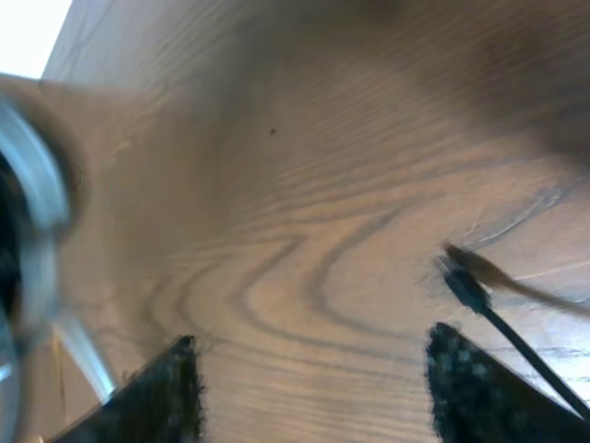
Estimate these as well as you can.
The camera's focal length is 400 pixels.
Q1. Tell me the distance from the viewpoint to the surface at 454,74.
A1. 0.198 metres

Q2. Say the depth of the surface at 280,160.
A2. 0.299 metres

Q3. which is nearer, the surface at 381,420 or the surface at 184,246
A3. the surface at 381,420

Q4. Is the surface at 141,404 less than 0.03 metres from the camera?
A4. nope

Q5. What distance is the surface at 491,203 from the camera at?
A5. 0.187 metres

